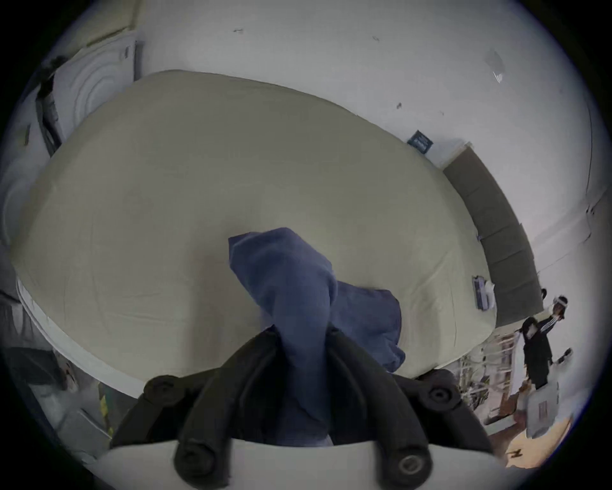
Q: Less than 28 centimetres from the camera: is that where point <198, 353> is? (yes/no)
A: yes
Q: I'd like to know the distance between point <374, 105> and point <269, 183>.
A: 93.5 centimetres
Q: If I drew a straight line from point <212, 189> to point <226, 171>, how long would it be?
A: 5.1 centimetres
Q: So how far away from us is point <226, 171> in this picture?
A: 31.1 centimetres
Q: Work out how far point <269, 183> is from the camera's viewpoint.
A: 33.8 centimetres
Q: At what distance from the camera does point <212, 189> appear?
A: 28.6 centimetres
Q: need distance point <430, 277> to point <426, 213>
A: 26.3 centimetres
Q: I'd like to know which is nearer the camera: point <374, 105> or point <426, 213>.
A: point <426, 213>
